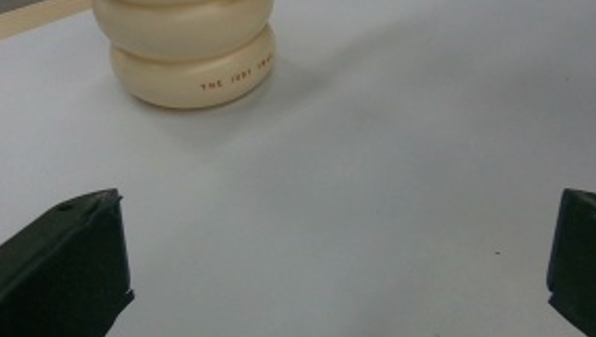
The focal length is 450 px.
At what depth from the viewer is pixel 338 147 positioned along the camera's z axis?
0.830ft

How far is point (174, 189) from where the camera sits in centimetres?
23.2

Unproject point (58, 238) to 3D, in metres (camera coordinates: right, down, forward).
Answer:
(-0.038, 0.011, 0.071)

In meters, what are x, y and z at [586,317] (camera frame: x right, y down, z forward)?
(0.054, 0.028, 0.082)

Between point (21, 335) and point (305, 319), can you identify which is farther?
point (305, 319)

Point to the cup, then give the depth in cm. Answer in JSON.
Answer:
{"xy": [187, 19], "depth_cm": 23.1}

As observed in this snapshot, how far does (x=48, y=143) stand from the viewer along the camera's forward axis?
0.257 meters

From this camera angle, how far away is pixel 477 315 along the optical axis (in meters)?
0.182

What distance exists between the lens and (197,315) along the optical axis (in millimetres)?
183

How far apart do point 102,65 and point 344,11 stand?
191 millimetres

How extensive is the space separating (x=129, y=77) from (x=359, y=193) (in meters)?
0.148

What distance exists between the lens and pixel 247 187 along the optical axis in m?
0.232

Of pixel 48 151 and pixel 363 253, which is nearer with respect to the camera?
pixel 363 253

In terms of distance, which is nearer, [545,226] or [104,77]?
[545,226]

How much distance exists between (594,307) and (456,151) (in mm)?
177

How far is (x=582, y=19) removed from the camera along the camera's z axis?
0.357 metres

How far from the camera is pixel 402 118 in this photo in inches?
10.67

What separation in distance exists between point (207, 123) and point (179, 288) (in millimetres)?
110
